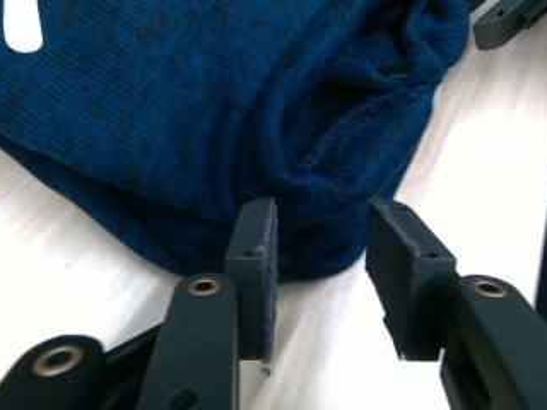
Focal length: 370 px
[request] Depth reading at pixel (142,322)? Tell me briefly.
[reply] Around 13.4cm.
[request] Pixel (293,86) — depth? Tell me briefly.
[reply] Approximately 13.4cm.
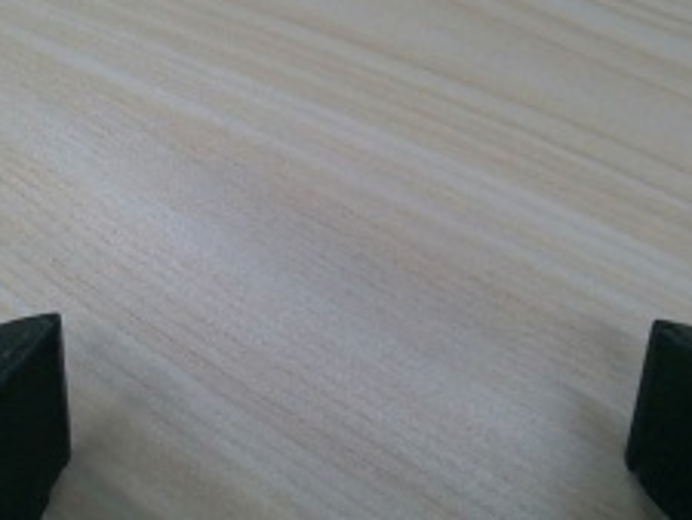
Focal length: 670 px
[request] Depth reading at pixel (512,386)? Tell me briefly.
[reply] Around 11.0cm.
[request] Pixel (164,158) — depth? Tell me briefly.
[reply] Approximately 12.7cm.
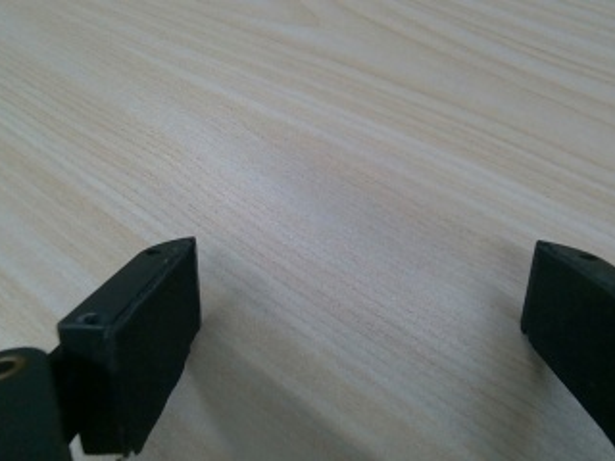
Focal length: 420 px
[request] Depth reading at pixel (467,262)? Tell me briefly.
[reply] Around 11.1cm.
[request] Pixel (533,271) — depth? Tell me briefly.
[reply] Approximately 8.4cm.
